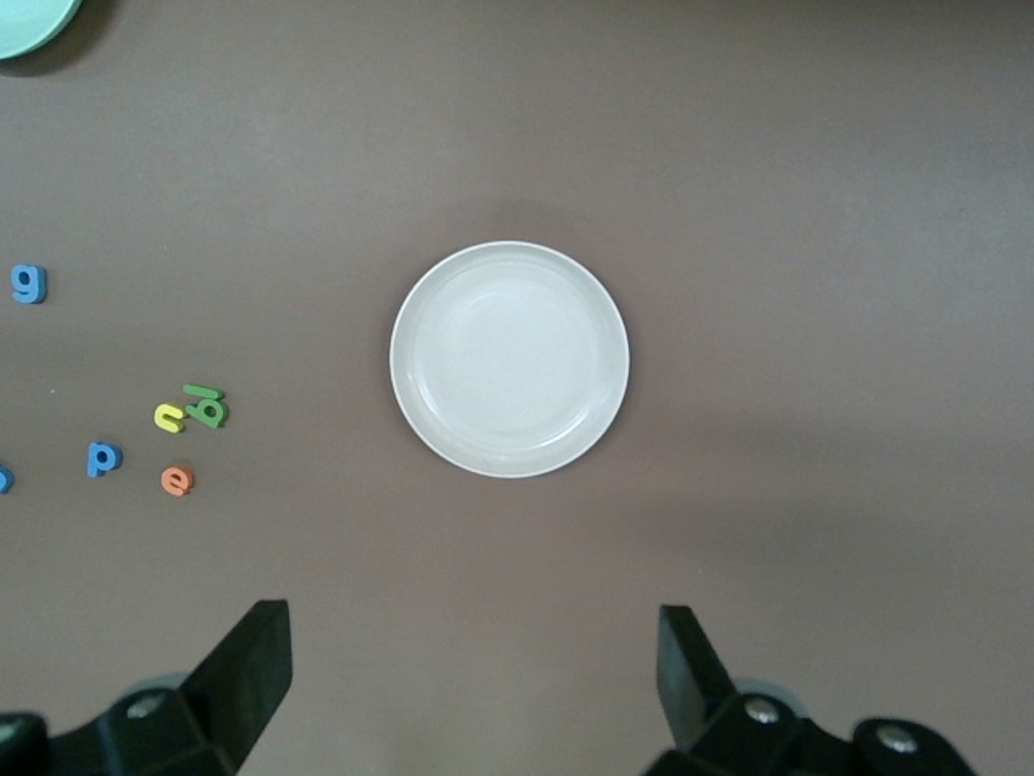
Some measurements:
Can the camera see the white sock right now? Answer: no
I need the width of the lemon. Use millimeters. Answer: lemon not visible
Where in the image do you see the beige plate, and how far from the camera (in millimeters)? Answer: (509, 358), 538 mm
